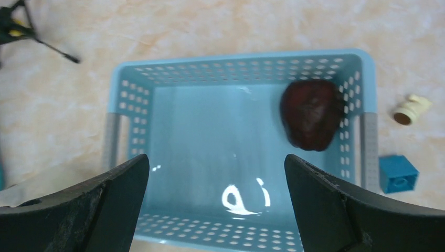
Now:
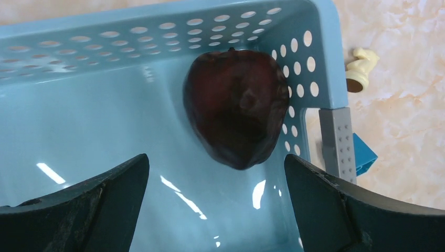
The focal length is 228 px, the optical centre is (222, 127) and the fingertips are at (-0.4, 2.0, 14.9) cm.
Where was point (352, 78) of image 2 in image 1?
[402, 112]
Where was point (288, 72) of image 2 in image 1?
[347, 98]
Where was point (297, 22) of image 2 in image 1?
[352, 67]
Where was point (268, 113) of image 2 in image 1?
[328, 114]
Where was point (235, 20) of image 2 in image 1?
[316, 63]
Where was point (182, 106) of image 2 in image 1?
[278, 111]
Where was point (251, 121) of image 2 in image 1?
[312, 118]
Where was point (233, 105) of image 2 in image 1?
[304, 108]
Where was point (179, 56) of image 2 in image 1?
[281, 83]
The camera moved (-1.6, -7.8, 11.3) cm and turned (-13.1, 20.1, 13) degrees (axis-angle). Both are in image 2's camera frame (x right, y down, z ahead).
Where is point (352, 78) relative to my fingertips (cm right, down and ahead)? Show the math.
Match in image 1: (402, 112)
Lens distortion: small
With the camera's turn undone = (402, 112) rotated by (13.1, -20.1, -13) degrees = (291, 38)
Disparity in x = 291 − 352 = -61 px
Pixels from centre = 291 − 222 = 69 px
Depth = (focal length × move right − pixels from centre × move ahead) ÷ disparity = (228 × (-1.6) − 69 × 11.3) ÷ (-61) = (-364.8 − 779.7) ÷ (-61) = -1144.5 ÷ (-61) = 18.8 cm
Right of the camera ≈ 10.9 cm
Down from the camera ≈ -4.1 cm
Offset = (right, down, depth) − fingertips = (10.9, -4.1, 18.8) − (-0.4, 2.0, 14.9) = (11.3, -6.1, 3.9) cm
If I closed now, would that point be between the fingertips? no
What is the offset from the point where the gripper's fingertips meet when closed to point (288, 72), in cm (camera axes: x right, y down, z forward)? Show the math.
Match in image 1: (347, 98)
Lens distortion: small
With the camera's turn undone = (347, 98) rotated by (13.1, -20.1, -13) degrees = (247, 31)
Disparity in x = 247 − 288 = -41 px
Pixels from centre = 247 − 222 = 25 px
Depth = (focal length × move right − pixels from centre × move ahead) ÷ disparity = (228 × (-1.6) − 25 × 11.3) ÷ (-41) = (-364.8 − 282.5) ÷ (-41) = -647.3 ÷ (-41) = 15.8 cm
Right of the camera = (x − centre x) × depth ÷ focal length = (288 − 222) × 15.8 ÷ 228 = 4.6 cm
Down from the camera = (y − centre y) × depth ÷ focal length = (72 − 127) × 15.8 ÷ 228 = -3.8 cm
Offset = (right, down, depth) − fingertips = (4.6, -3.8, 15.8) − (-0.4, 2.0, 14.9) = (5.0, -5.8, 0.9) cm
If I closed now, would that point be between the fingertips? no
